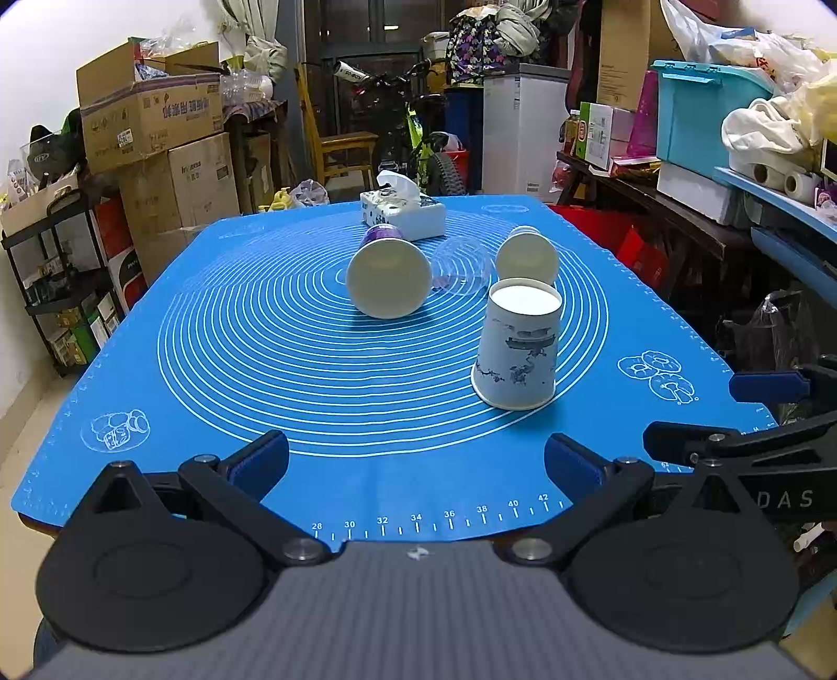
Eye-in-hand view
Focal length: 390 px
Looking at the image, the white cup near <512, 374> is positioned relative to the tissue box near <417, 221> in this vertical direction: down.
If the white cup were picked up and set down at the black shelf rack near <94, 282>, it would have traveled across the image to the left.
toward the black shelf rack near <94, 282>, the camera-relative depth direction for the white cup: farther
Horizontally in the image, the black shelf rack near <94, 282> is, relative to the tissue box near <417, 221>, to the left.
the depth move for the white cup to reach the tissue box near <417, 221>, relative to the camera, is farther
